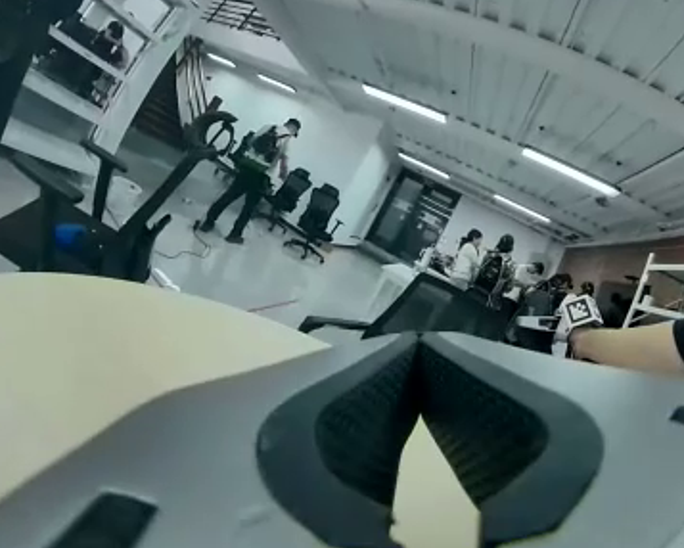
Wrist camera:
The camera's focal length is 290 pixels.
Q1. How far off is point column 236, row 79 from whoever took this picture in metres? Reply in plain English.
A1. Its depth is about 4.72 metres.

Q2. Measure how far point column 573, row 161 and point column 236, row 79 are from each other. [metres] Reply in plain English.
A2. It's about 5.98 metres.

Q3. please estimate depth for point column 535, row 18
[metres] Reply in plain English.
A3. Roughly 1.18 metres from the viewpoint.

Q4. Need depth of point column 650, row 202 from the camera. [metres] Reply in plain English.
A4. About 2.42 metres from the camera.

